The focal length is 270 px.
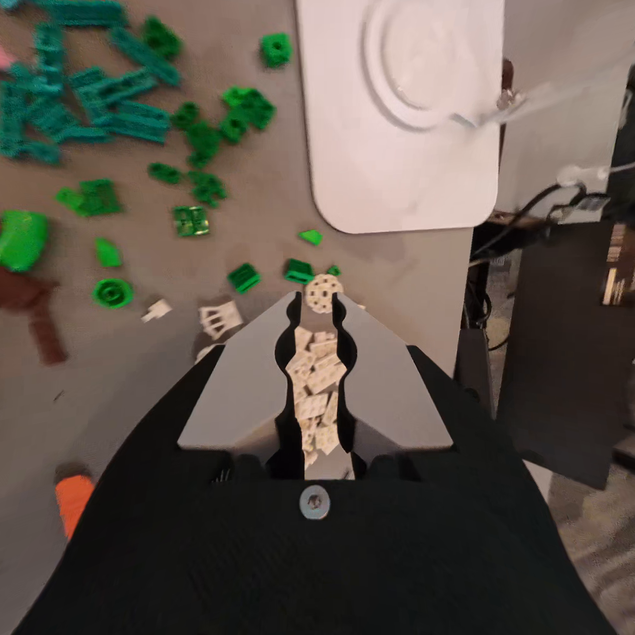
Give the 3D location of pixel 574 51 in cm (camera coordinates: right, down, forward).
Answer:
(23.2, -24.0, 24.1)

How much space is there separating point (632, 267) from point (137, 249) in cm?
38.8

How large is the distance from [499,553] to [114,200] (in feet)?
0.653

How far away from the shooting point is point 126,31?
0.438ft

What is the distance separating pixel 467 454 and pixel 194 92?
211 millimetres

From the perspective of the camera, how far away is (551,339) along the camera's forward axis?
0.273m

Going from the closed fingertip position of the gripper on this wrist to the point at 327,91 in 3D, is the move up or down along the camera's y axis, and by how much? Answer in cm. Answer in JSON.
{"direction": "up", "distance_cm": 13.2}

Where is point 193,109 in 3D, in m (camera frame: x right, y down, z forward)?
(-0.070, -0.117, 0.150)

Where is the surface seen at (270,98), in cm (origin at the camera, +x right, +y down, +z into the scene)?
(-2.9, -13.5, 16.5)

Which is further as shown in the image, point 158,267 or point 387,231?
point 387,231

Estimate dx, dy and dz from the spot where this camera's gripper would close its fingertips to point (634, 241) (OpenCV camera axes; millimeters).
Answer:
(275, -52, 78)

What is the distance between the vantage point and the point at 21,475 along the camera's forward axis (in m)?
0.150

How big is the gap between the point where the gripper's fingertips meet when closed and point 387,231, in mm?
90

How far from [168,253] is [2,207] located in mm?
74

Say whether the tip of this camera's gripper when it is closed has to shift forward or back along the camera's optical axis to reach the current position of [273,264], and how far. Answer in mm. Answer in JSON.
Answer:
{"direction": "forward", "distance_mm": 27}

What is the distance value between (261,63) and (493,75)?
0.600 feet

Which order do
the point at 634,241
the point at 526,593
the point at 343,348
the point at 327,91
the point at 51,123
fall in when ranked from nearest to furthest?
the point at 526,593 → the point at 343,348 → the point at 51,123 → the point at 327,91 → the point at 634,241

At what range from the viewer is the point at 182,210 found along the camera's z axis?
155 mm

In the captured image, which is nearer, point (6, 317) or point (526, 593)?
point (526, 593)

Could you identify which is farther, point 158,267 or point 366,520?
point 158,267

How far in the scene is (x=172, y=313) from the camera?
0.164 metres

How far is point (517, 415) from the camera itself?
0.969ft

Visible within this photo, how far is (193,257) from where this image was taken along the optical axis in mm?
163

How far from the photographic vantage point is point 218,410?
7.2cm

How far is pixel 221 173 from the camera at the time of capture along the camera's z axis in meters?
0.162

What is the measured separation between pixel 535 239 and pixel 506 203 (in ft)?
0.230

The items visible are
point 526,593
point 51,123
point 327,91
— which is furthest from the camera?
point 327,91
